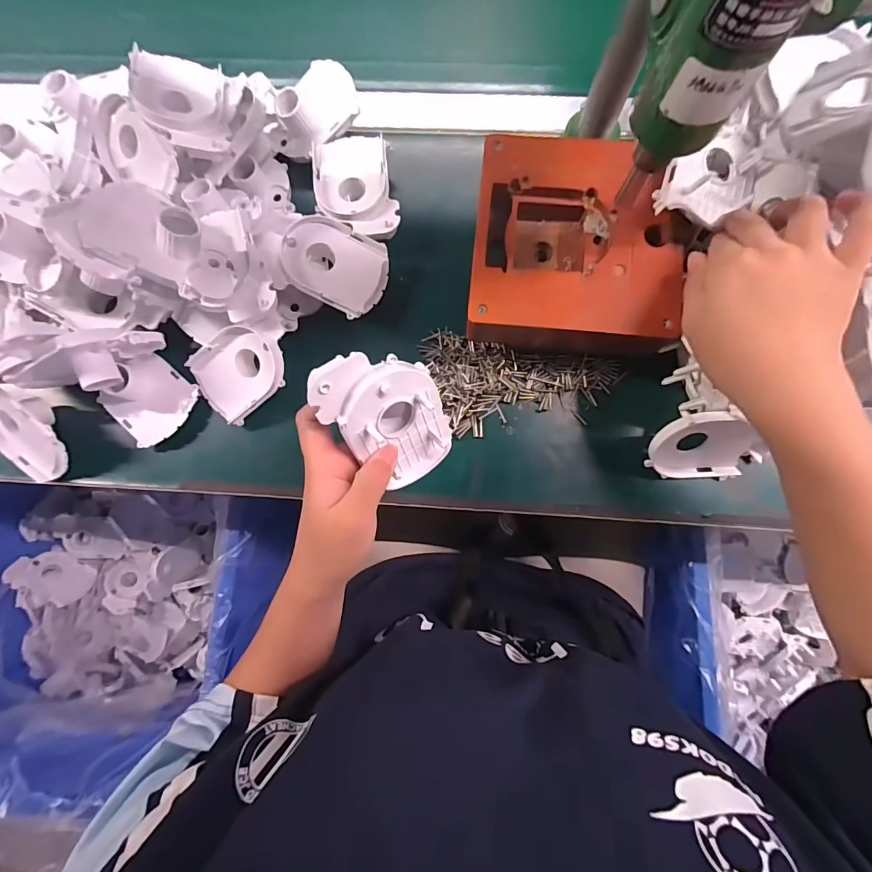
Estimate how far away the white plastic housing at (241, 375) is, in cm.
35.9
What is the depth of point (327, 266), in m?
0.350
